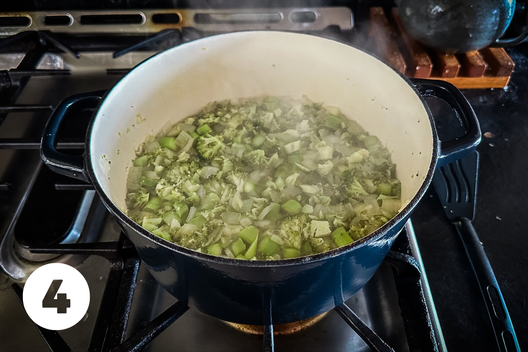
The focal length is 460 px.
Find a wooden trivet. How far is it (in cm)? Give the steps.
Position in the image: (436, 62)
Endpoints: (368, 34), (508, 80)
Size in pixels = √((508 - 368)² + (80 - 34)²) = 147 px
Real size ≈ 14.7 cm
Distance = focal length × real size / size in pixels = 460 × 14.7 / 147 = 46.0 cm
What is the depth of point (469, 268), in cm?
34.2
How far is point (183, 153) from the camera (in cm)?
38.7
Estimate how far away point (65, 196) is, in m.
0.366
